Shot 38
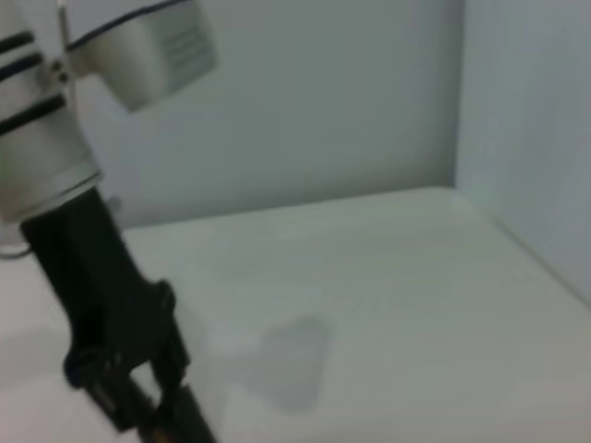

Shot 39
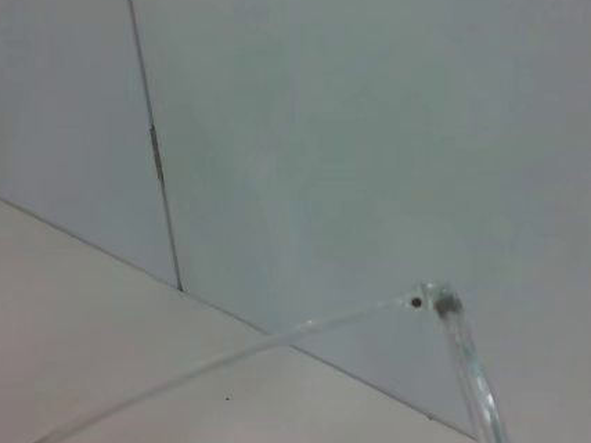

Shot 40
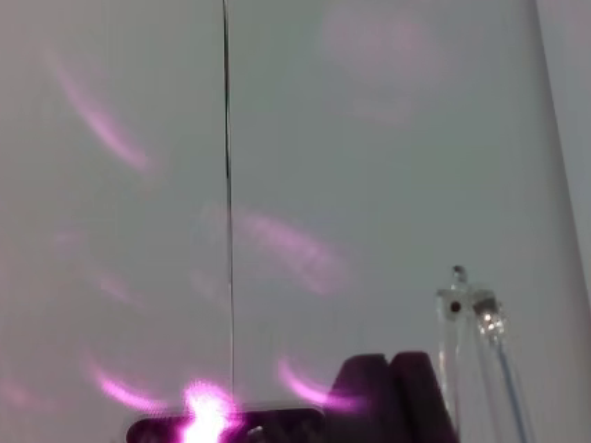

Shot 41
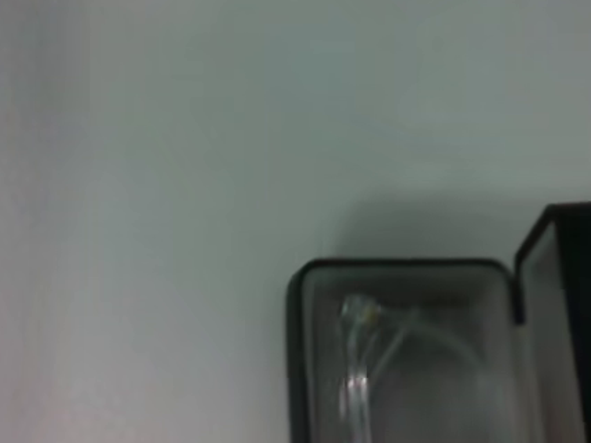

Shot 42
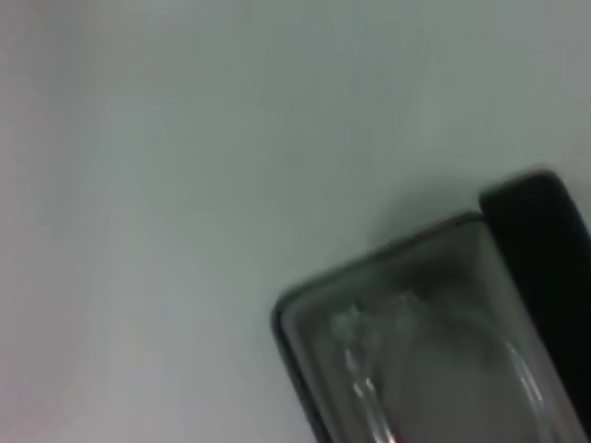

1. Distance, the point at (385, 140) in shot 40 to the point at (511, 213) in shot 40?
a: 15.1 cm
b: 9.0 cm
a
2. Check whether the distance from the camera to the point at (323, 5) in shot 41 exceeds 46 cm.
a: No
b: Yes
a
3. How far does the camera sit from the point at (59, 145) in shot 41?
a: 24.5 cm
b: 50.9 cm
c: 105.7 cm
a
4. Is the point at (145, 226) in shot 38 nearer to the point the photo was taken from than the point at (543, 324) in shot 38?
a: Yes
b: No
b
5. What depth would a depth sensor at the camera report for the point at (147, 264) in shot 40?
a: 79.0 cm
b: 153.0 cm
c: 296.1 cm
a
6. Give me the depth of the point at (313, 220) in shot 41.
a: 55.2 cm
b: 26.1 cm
b
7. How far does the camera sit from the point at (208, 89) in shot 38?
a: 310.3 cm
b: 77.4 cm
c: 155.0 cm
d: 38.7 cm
b
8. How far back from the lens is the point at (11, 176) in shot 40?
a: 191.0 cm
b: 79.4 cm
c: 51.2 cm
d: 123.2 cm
b
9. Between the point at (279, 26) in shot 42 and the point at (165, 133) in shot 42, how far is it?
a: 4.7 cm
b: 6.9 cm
a
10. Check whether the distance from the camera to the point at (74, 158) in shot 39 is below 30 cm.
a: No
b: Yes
a
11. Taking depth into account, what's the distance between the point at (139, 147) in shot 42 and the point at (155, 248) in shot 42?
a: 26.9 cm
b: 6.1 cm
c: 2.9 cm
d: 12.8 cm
c
